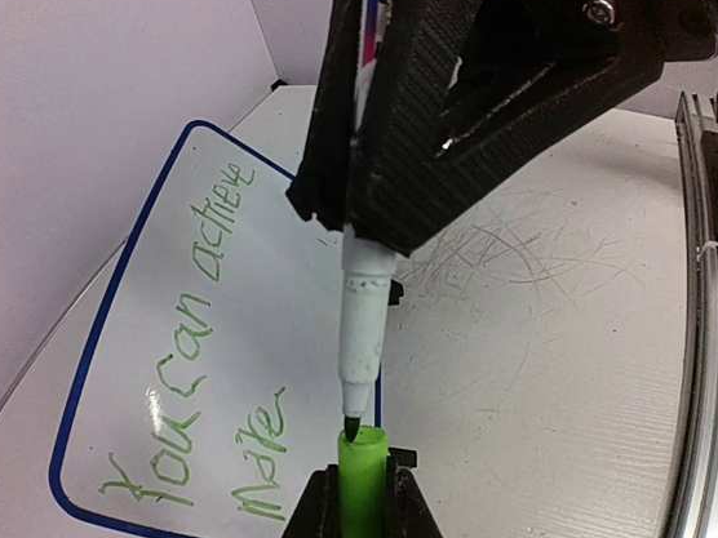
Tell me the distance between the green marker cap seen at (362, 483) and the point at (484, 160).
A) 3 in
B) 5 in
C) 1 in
A) 3 in
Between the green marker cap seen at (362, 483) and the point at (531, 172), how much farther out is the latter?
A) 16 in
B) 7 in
A) 16 in
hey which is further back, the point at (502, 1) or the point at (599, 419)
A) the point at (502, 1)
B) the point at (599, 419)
B) the point at (599, 419)
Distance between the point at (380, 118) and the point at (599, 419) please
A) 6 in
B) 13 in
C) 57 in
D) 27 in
B) 13 in
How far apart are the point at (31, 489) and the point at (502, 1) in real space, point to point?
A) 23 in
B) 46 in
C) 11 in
A) 23 in
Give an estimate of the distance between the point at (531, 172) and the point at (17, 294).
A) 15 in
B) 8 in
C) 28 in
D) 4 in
C) 28 in
